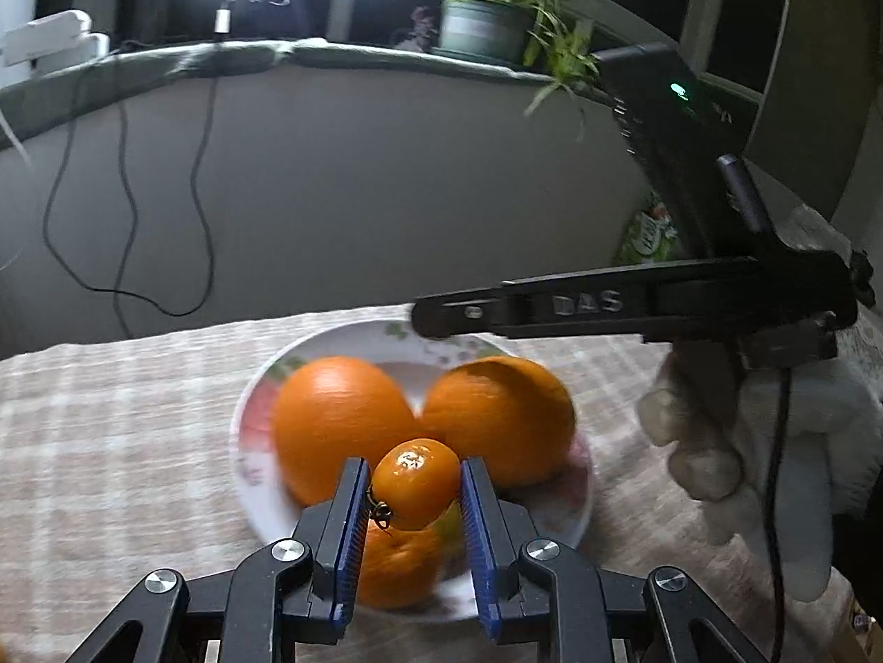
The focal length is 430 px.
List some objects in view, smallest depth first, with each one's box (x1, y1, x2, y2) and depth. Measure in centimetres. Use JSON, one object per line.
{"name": "orange fruit", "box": [371, 439, 460, 531], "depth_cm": 10.9}
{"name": "orange fruit", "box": [357, 520, 443, 609], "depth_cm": 12.5}
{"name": "orange fruit", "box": [272, 357, 419, 506], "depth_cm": 16.0}
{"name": "orange fruit", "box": [420, 356, 576, 488], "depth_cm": 16.6}
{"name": "white plate", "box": [230, 319, 592, 623], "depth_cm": 18.9}

